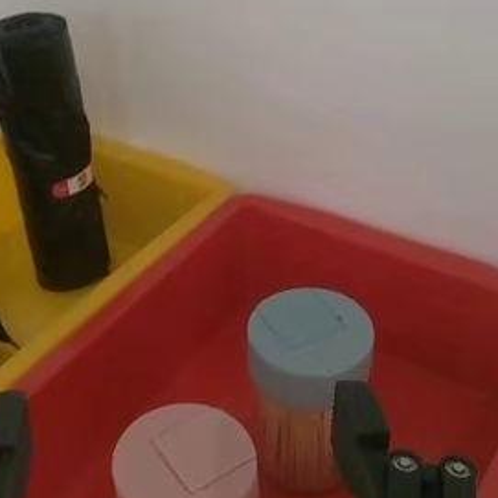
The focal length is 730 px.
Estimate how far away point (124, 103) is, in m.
0.447
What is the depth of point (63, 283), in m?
0.434
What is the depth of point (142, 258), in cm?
36.0
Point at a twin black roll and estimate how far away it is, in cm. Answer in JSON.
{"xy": [26, 52], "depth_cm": 35.1}
